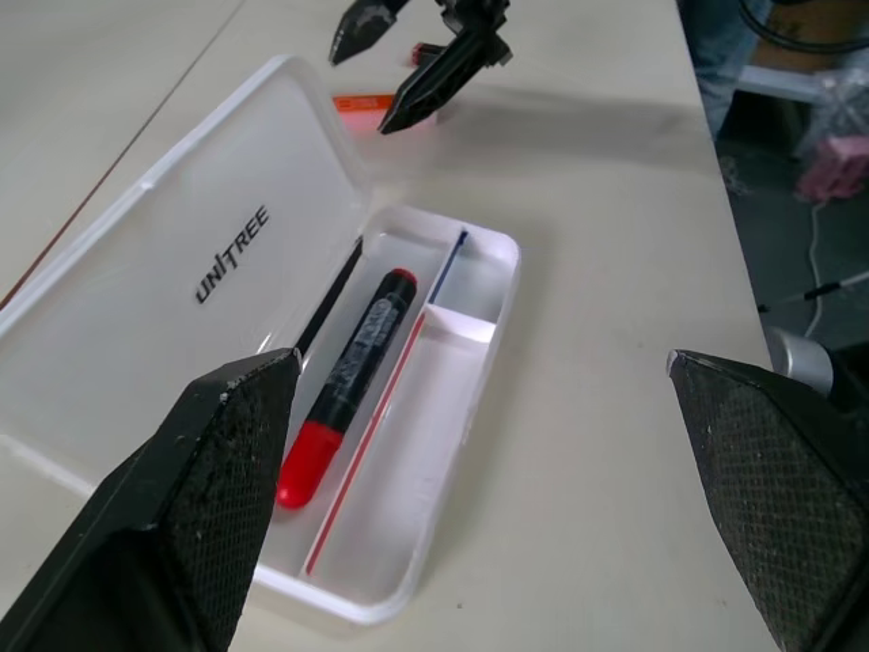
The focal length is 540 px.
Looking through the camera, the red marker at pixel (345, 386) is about 23 cm away.
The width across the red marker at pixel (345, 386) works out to 2 cm.
